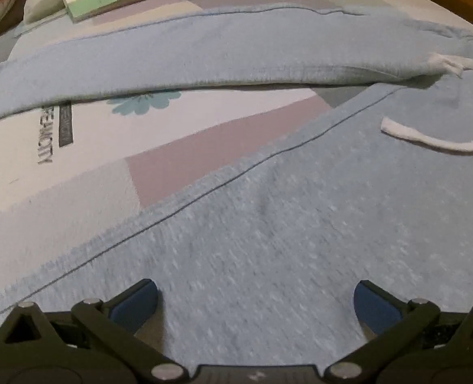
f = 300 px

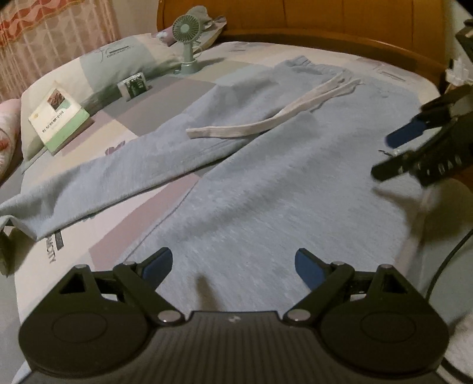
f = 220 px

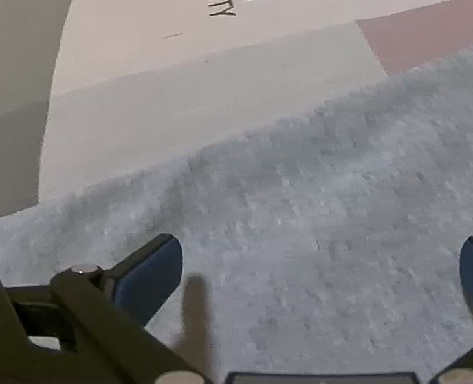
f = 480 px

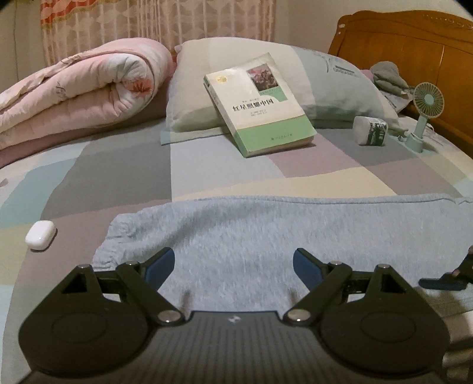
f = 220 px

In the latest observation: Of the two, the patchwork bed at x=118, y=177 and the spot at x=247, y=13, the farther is the spot at x=247, y=13.
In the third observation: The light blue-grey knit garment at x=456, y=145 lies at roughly 7 inches from the camera.
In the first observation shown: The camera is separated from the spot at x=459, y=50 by 14 inches.
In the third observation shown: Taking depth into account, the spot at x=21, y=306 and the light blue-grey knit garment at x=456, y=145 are 6 inches apart.
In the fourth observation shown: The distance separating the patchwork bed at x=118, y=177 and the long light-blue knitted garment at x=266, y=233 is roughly 11 inches.
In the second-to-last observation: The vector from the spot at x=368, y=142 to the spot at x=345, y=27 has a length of 3 inches.
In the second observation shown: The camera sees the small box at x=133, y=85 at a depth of 21 inches.
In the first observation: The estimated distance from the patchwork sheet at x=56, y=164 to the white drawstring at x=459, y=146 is 13 inches.
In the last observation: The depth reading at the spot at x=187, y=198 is 12 inches.
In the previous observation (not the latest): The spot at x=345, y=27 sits 9 inches from the camera.
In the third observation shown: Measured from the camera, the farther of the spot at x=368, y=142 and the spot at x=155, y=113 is the spot at x=155, y=113.
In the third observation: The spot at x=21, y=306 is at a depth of 4 inches.
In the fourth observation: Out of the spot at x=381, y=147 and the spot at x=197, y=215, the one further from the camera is the spot at x=381, y=147.
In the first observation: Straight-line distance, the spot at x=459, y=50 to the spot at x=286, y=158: 16 inches.
